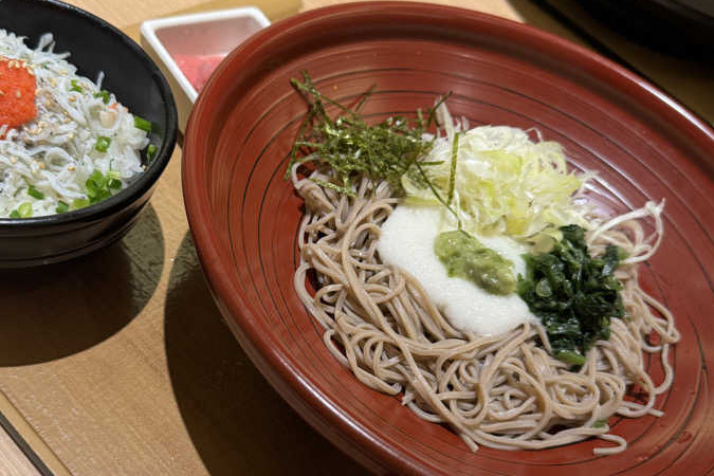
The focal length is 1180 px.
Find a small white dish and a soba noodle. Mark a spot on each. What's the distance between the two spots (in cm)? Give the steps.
Small white dish: at (197, 48), depth ≈ 55.9 cm
Soba noodle: at (465, 361), depth ≈ 47.4 cm
Offset across the image ≈ 18.7 cm
Depth offset = 55.9 - 47.4 = 8.5 cm
Straight-line distance = sqrt(offset across the image^2 + depth offset^2) = sqrt(18.7^2 + 8.5^2) = 20.5 cm
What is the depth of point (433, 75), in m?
0.549
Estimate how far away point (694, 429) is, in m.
0.465
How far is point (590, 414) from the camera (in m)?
0.470
